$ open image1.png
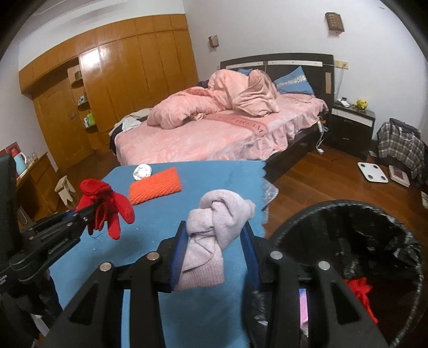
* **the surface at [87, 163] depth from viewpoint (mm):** 2437
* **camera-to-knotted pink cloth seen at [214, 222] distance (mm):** 103
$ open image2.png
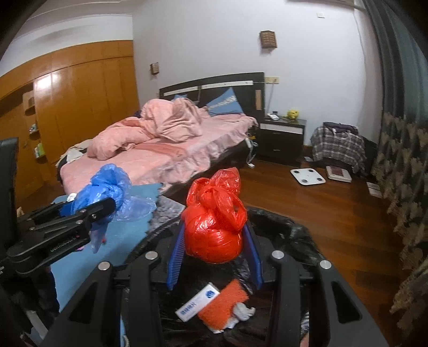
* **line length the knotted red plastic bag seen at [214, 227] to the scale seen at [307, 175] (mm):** 1598
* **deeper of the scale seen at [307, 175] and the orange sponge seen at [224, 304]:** scale
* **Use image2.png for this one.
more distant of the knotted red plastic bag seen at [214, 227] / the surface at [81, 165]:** surface at [81, 165]
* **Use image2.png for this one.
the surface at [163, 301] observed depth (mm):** 269
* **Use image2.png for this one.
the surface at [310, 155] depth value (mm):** 1699
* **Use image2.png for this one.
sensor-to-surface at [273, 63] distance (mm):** 1488
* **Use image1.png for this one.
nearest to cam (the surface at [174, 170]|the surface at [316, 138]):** surface at [174, 170]
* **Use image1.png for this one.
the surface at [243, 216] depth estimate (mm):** 106
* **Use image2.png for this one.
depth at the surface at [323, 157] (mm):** 1445
